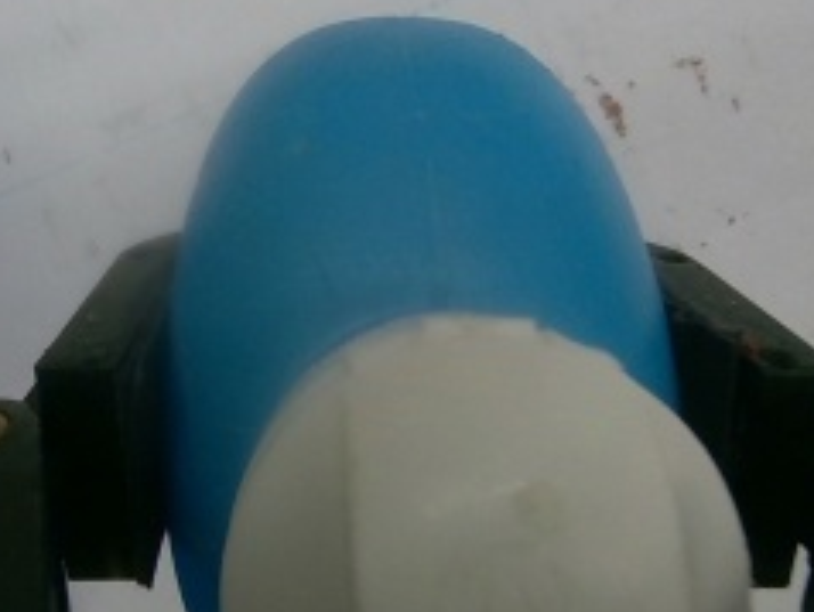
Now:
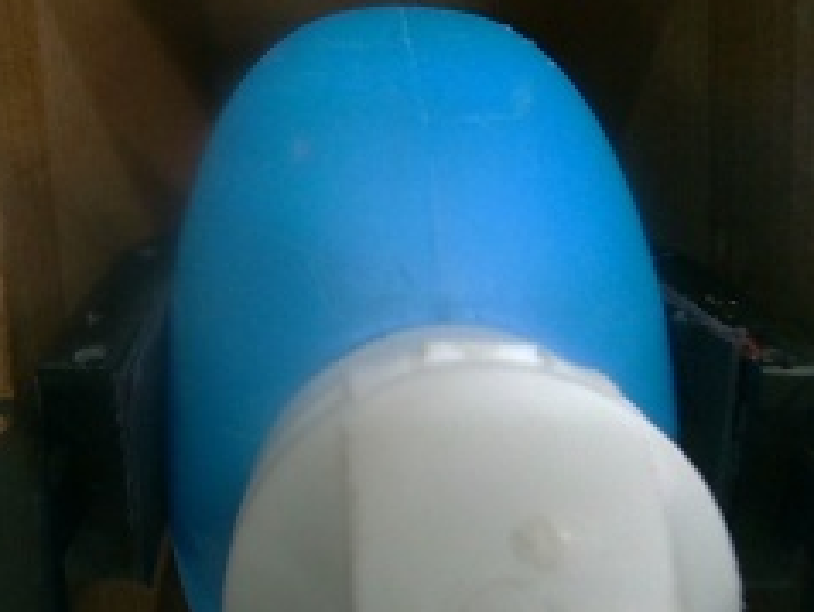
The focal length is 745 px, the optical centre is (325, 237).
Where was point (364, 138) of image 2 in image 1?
moved
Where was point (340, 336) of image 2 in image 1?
moved
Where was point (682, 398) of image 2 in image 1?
on the gripper
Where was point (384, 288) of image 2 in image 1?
moved
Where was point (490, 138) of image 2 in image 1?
moved
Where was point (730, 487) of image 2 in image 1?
on the gripper
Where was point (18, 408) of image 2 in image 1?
on the gripper
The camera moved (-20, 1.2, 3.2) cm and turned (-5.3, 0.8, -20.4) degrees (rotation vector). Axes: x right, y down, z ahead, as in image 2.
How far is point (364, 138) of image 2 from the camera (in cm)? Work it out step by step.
Same point in image 1: it moved, so can't triangulate
Depth ≈ 7.7 cm
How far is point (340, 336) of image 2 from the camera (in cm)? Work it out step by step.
Same point in image 1: it moved, so can't triangulate
Depth ≈ 6.9 cm
